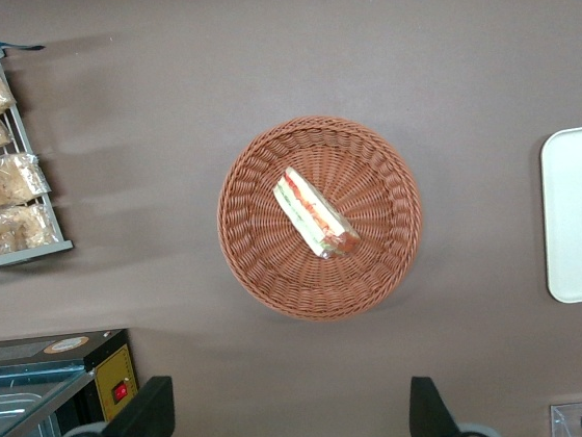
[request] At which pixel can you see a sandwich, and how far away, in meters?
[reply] [313, 211], 0.54 m
